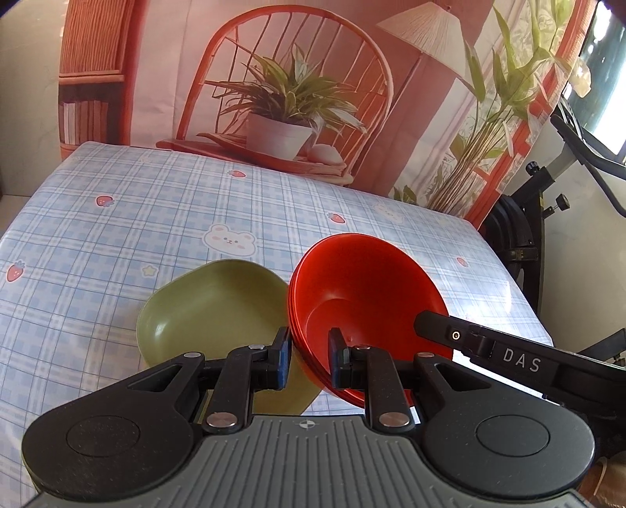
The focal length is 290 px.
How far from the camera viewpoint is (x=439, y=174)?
713 millimetres

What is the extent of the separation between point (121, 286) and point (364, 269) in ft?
0.775

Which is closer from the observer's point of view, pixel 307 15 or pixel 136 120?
pixel 307 15

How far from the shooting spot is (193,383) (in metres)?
0.078

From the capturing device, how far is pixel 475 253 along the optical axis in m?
0.576

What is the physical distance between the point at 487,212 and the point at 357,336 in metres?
0.866

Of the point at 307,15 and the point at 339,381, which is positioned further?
the point at 307,15

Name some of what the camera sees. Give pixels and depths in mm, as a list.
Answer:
- checked tablecloth (117, 235): 296 mm
- green bowl (211, 309): 258 mm
- red bowl (364, 289): 208 mm

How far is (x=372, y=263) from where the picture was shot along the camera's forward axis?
7.96 inches

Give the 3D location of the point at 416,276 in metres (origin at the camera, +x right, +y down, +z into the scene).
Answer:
(0.077, 0.009, 0.198)

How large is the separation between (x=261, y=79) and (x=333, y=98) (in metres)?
0.151

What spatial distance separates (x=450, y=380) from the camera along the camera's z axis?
0.263 ft

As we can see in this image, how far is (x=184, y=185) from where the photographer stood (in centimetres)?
40.3

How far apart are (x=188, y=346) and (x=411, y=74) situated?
2.083 ft

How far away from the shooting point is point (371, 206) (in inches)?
21.64

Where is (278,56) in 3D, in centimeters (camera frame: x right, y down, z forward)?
(-5.4, -39.2, 45.1)

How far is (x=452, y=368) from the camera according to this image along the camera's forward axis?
0.082 metres

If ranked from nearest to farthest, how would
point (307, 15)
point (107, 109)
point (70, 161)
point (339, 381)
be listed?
point (339, 381) → point (70, 161) → point (307, 15) → point (107, 109)
